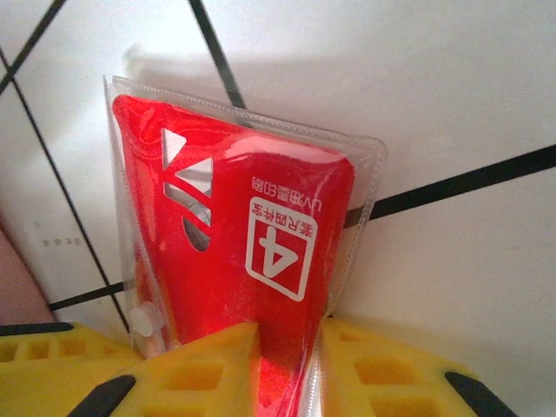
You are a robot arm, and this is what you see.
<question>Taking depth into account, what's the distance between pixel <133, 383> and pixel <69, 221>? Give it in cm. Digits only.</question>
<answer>11.3</answer>
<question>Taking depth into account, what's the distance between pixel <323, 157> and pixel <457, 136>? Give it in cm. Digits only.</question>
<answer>2.7</answer>
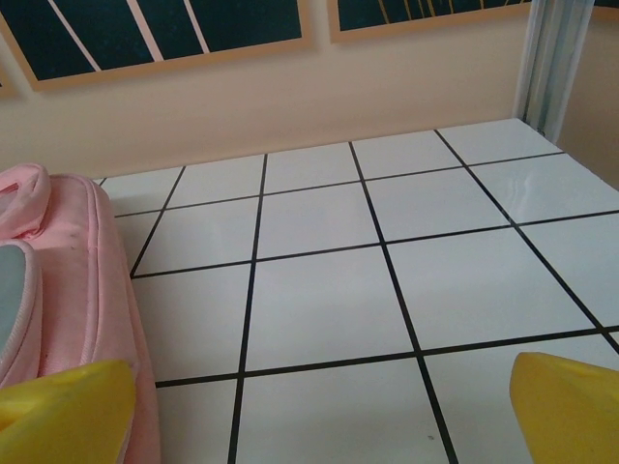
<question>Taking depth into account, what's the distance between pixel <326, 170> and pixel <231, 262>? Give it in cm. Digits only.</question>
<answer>15.6</answer>
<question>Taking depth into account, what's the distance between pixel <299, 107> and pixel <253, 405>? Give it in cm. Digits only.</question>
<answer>36.0</answer>
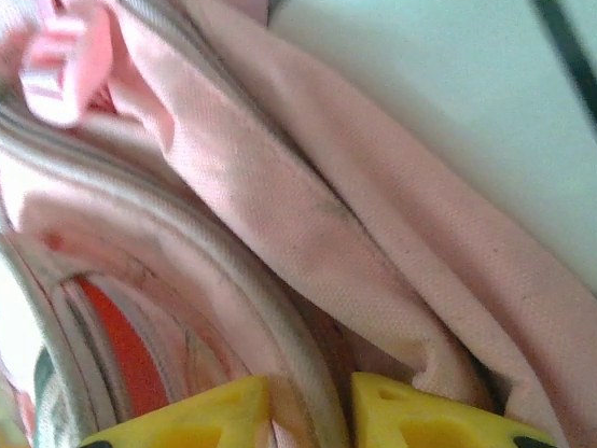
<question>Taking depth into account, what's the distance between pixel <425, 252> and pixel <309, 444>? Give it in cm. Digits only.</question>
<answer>4.7</answer>
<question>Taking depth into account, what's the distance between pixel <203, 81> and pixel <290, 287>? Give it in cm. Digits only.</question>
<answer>5.5</answer>
